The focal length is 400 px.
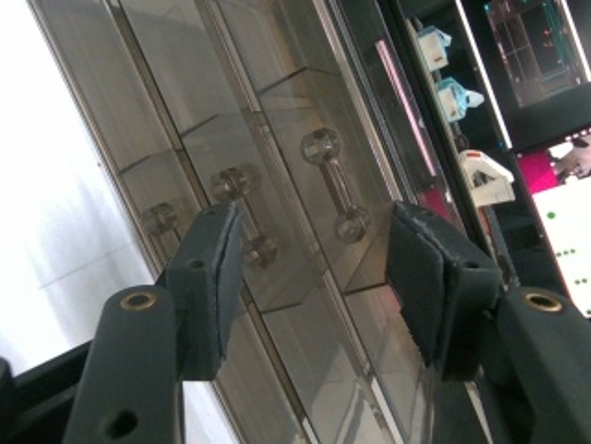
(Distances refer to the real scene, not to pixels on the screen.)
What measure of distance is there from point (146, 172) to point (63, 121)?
0.037 meters

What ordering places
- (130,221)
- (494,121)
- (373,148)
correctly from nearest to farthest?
(373,148), (130,221), (494,121)

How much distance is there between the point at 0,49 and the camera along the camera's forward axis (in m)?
0.134

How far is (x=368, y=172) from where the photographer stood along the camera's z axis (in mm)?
107

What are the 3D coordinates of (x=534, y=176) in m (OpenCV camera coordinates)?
(0.858, -0.162, 1.464)

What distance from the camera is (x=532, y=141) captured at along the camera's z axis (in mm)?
1449

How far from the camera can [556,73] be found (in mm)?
1398

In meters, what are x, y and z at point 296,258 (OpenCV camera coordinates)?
(0.000, 0.012, 0.138)

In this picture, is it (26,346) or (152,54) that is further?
(152,54)

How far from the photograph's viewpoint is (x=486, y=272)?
2.91 inches

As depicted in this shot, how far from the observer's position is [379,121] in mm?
101

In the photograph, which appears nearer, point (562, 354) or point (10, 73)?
point (562, 354)

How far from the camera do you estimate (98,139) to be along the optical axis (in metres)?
0.154

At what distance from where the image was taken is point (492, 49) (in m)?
1.441

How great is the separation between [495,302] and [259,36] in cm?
9.9

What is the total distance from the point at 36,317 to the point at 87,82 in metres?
0.086

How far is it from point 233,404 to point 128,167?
0.106 metres
